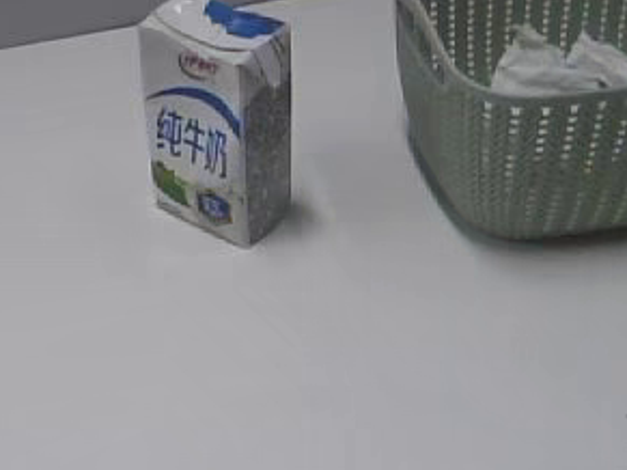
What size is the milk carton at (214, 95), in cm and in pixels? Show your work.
Physical size ≈ 11.4 cm
Edge pixels: (214, 1), (214, 233)
Size in the image = 233 - 1 = 232 px
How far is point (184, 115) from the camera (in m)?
0.494
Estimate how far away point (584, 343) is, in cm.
46.7
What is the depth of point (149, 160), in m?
0.536
